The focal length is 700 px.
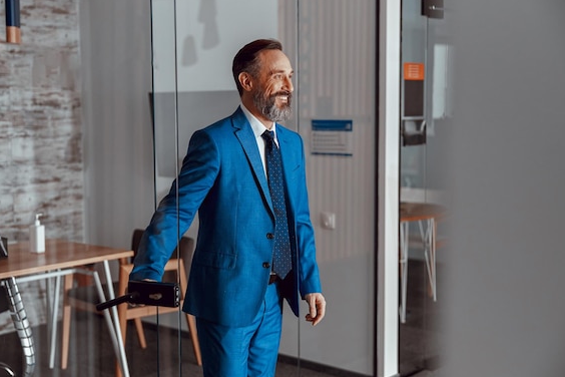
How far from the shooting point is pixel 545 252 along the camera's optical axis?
59 centimetres

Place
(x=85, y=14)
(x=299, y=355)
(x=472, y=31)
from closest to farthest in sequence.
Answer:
1. (x=472, y=31)
2. (x=85, y=14)
3. (x=299, y=355)

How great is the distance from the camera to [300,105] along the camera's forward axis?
11.1ft

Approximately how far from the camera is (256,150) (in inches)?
92.2

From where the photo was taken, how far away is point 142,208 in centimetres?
240

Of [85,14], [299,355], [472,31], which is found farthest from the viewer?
[299,355]

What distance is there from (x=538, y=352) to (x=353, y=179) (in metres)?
3.16

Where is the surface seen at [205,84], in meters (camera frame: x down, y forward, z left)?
(-0.36, 2.44, 0.27)

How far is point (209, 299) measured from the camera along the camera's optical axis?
2.36 m

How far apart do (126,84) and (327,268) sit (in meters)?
1.59

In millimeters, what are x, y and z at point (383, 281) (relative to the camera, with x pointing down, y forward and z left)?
(502, 3813, -545)

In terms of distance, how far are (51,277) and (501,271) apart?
2040 millimetres

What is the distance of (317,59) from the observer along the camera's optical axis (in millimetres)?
3425

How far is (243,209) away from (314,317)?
22.5 inches

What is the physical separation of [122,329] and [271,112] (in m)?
0.91

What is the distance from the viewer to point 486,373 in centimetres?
59

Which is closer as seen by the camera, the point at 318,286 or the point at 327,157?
the point at 318,286

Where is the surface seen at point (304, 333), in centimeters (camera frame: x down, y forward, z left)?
(66, 318, -10)

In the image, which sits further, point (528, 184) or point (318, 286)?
point (318, 286)

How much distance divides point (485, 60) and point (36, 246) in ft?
6.75

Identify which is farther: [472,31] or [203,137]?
[203,137]

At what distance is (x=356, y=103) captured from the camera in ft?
12.2

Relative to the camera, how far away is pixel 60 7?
229 centimetres
